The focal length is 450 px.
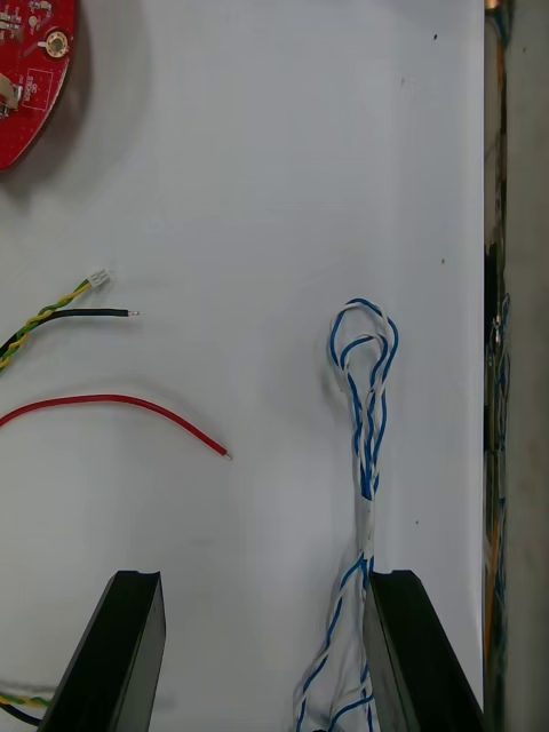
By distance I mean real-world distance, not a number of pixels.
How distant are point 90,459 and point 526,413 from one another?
0.419 ft

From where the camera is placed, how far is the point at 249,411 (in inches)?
5.39

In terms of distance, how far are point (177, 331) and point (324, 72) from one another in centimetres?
8.3

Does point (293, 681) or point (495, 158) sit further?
point (293, 681)

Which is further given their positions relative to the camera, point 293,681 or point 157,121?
point 293,681

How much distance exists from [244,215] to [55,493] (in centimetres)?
10.4

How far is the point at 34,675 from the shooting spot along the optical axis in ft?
0.493

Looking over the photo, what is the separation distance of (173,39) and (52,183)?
5.2cm

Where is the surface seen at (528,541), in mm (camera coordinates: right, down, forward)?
(74, 49, 125)

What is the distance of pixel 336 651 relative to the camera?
0.147 metres

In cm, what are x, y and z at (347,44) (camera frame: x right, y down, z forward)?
(2.2, -8.8, 12.2)

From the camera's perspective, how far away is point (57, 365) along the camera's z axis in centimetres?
13.7

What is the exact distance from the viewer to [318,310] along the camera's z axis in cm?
13.2

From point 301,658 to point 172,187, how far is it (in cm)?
15.3

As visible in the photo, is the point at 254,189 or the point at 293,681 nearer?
the point at 254,189

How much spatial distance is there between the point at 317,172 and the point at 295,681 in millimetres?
161

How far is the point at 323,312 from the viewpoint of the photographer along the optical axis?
5.21 inches

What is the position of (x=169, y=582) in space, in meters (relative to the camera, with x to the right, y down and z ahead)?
(-0.031, 0.070, 0.145)

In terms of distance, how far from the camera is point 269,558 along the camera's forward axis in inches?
5.63

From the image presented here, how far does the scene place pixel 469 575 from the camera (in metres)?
0.142

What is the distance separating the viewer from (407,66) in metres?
0.123
